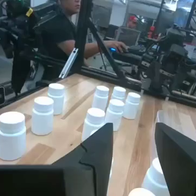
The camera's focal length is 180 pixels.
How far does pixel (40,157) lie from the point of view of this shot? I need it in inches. 12.5 inches
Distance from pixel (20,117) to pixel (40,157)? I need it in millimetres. 79 millimetres
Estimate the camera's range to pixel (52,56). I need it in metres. 0.890 metres
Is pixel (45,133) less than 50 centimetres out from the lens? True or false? true
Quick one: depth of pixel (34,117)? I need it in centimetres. 35.7 centimetres
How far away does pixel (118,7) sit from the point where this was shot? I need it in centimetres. 355.9 centimetres
